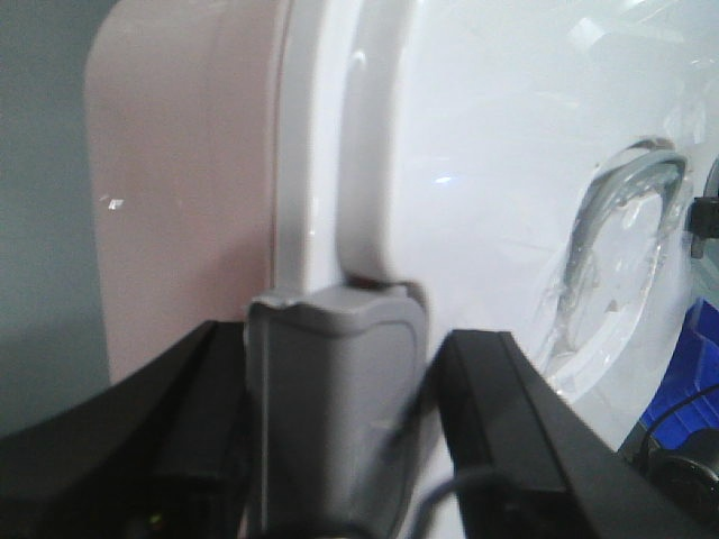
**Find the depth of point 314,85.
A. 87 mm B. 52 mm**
A

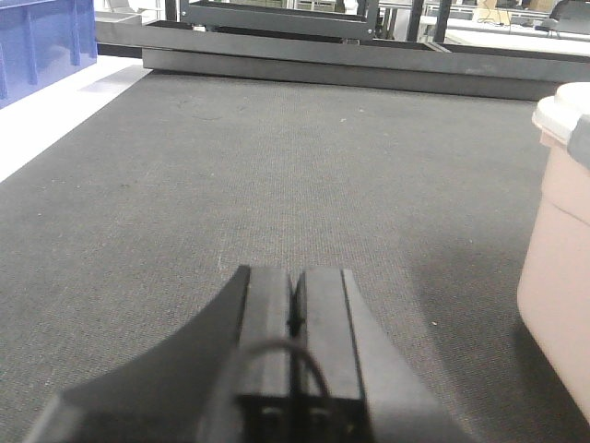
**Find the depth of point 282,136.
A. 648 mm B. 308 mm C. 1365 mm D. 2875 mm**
A

